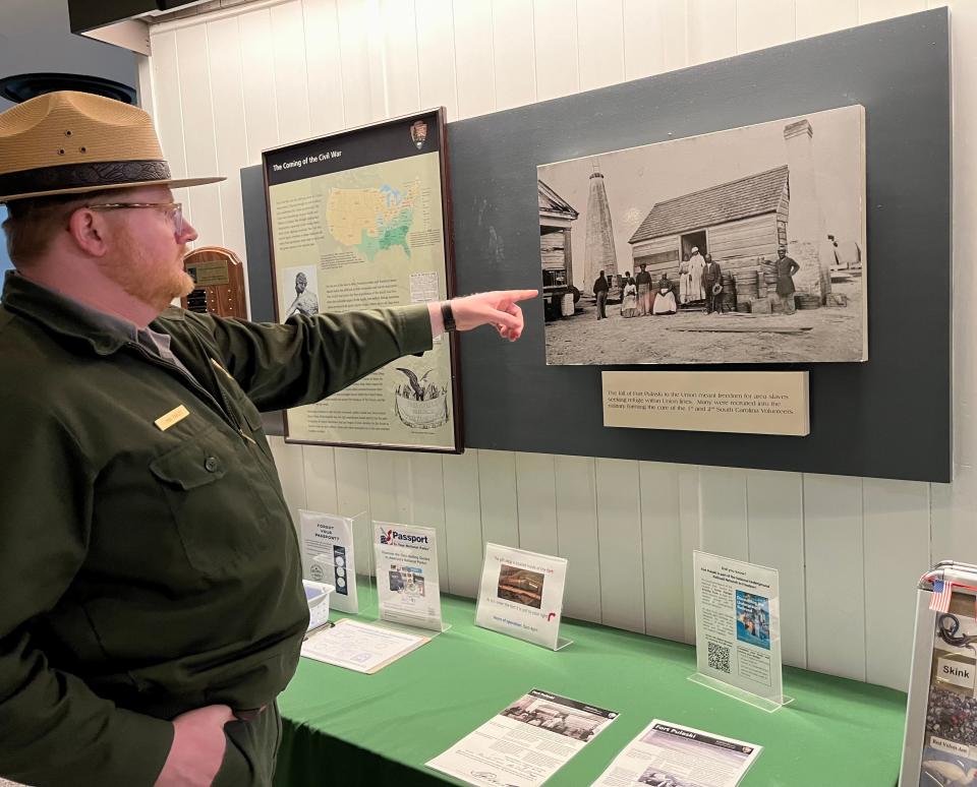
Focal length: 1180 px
Operator: Seen from the camera, which is farther off, the wooden picture frame at <368, 262> or the black and white historic photograph at <711, 246>?
A) the wooden picture frame
B) the black and white historic photograph
Robot: A
Operator: How long would the wooden picture frame at <368, 262> be if I held it up to a ruler?
A) 1.62 m
B) 0.79 m
C) 3.31 m
Robot: B
Operator: I'd like the real length of the black and white historic photograph at <711, 246>, please.
A) 0.29 m
B) 0.64 m
C) 0.43 m
Robot: B
Operator: Estimate the true distance between the black and white historic photograph at <711, 246> and the wooden picture frame at <368, 262>.
A) 1.81 m
B) 0.92 m
Robot: B
